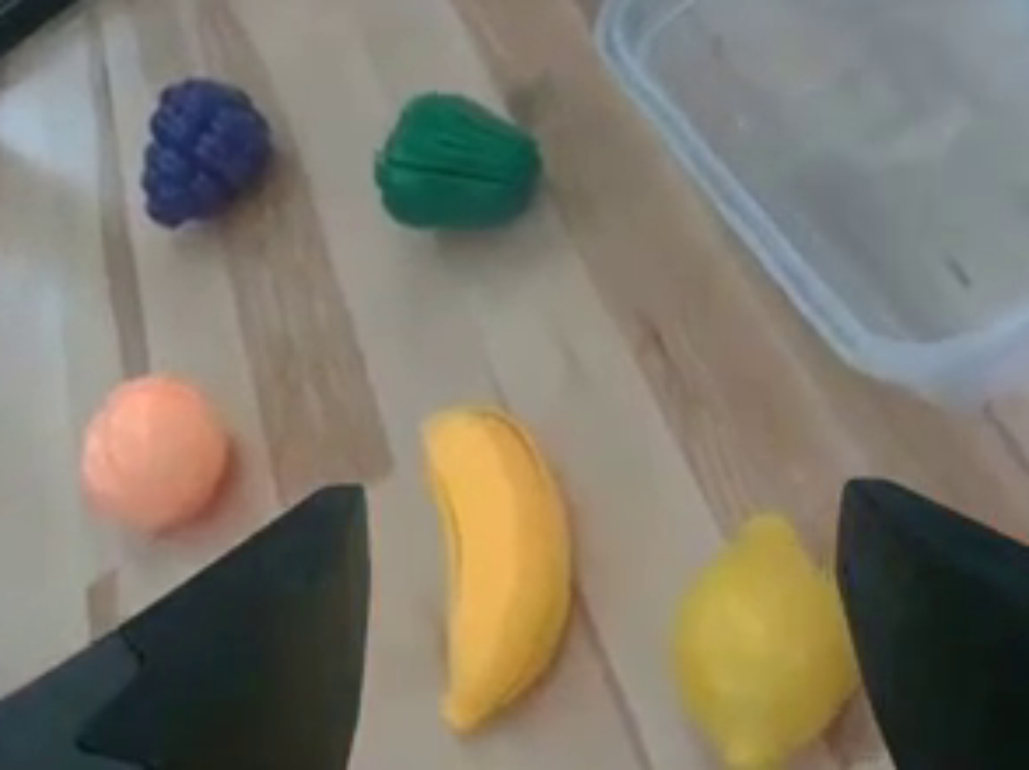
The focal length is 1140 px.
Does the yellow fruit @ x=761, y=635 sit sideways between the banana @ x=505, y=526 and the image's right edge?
Yes
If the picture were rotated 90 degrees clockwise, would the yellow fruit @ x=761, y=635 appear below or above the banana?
Below
